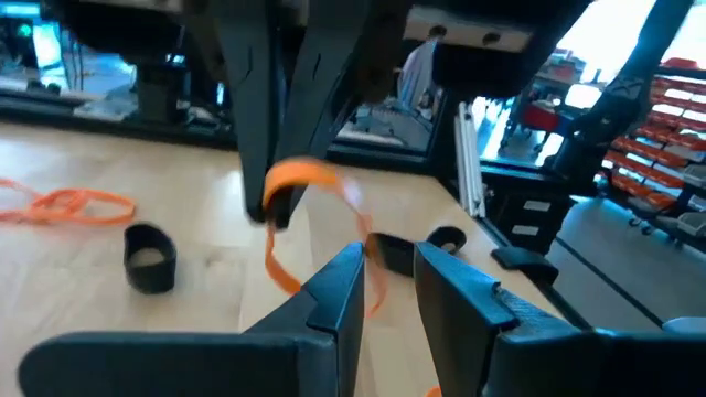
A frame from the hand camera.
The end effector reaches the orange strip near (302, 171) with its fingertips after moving two centimetres left, three centimetres up and one centimetre back.
